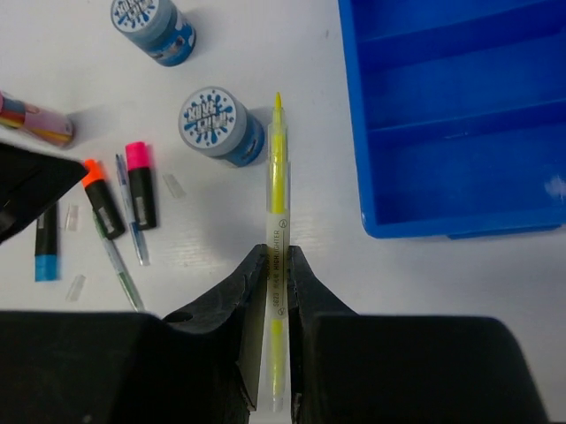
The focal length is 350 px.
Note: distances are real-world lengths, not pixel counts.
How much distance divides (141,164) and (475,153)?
0.356 metres

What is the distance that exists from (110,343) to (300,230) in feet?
1.081

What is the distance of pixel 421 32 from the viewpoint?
29.4 cm

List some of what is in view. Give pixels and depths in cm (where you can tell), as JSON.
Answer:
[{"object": "blue-capped highlighter", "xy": [46, 243], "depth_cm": 43.1}, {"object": "yellow core", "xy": [279, 176], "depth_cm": 13.4}, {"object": "bright blue tray", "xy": [460, 114]}]

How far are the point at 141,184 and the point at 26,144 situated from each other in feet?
0.697

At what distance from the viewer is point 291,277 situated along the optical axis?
0.344 feet

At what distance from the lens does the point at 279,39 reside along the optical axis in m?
0.390

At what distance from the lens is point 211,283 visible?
0.380 meters

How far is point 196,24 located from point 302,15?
13.3 cm

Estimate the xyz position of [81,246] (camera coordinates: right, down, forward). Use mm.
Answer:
(-262, 46, 431)

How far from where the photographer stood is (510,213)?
23.9cm

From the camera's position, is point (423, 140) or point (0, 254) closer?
point (423, 140)

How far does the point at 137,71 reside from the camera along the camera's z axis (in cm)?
43.7

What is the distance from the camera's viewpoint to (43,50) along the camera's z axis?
48.3 cm

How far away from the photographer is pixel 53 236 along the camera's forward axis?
43.7cm

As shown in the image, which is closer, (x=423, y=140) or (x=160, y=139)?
(x=423, y=140)

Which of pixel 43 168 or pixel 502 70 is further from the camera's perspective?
pixel 502 70

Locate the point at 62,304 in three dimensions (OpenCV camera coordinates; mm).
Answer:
(-286, 119, 430)
